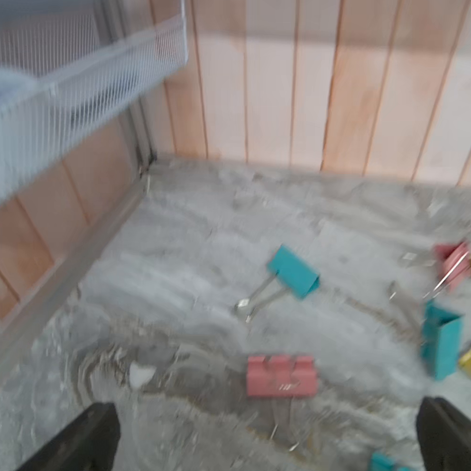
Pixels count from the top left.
What's the remaining forward stroke to the pink clip seen at column 280, row 376? -> 3.9 inches
Estimate the left/right move needed to align the gripper with the pink clip seen at column 280, row 376. -> 0.4 inches right
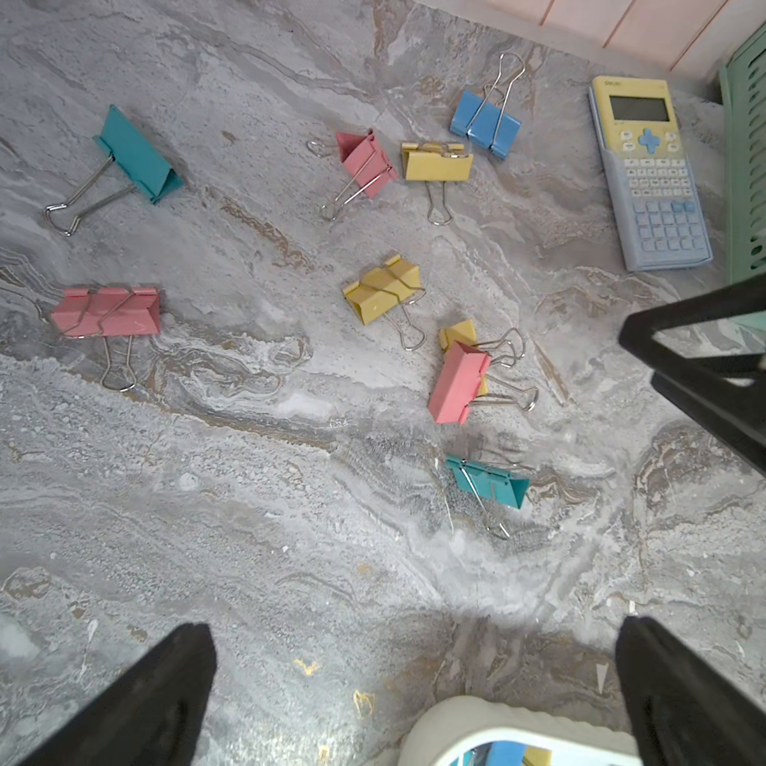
What's the remaining forward stroke to the pink clip seen at column 457, row 385? -> 7.5 inches
Estimate the left/right move needed to align the gripper with the pink clip seen at column 457, row 385. -> 1.1 inches right
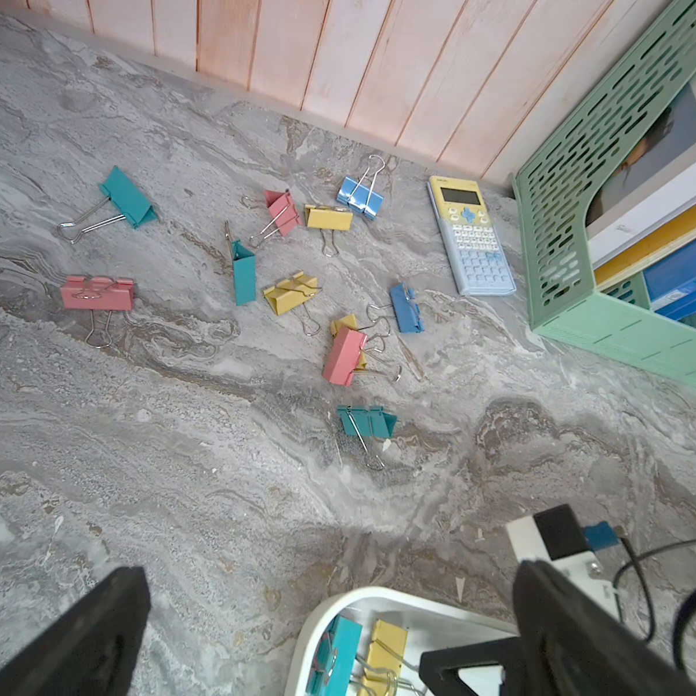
What's the remaining forward stroke to the yellow clip seen at column 385, row 648? -> 4.1 inches
Estimate the left/right move needed to align the gripper with the yellow clip seen at column 385, row 648. -> 1.6 inches right
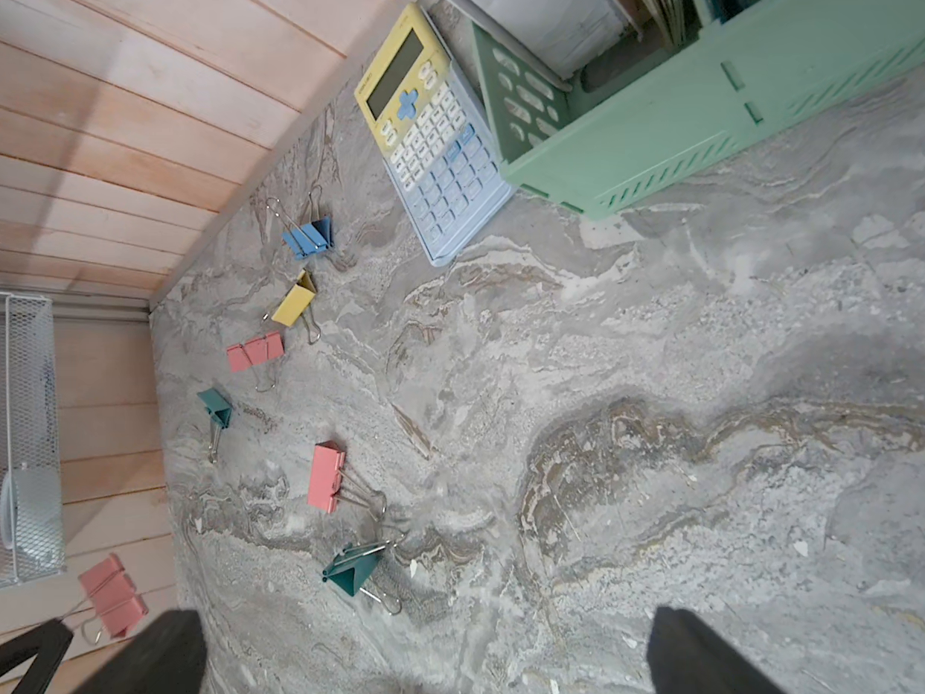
What's the remaining forward stroke to the green file holder seen at column 672, row 135? -> 6.1 inches
Estimate the left/right move needed to align the gripper with the green file holder seen at column 672, row 135. -> 3.8 inches right
